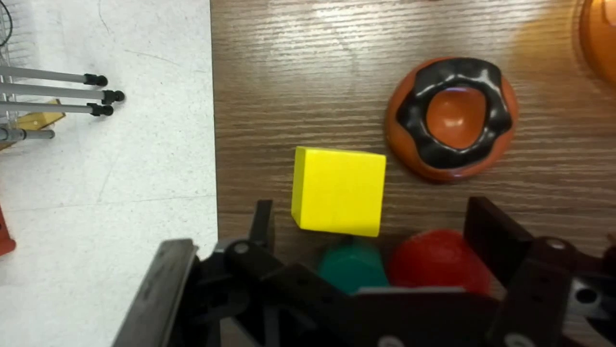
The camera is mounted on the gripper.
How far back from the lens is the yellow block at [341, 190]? approx. 17.0 cm
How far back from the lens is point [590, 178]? approx. 18.0 cm
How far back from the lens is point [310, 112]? approx. 19.5 cm
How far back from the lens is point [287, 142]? approx. 19.9 cm
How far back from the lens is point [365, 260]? approx. 16.1 cm
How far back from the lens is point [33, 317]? approx. 102.5 cm
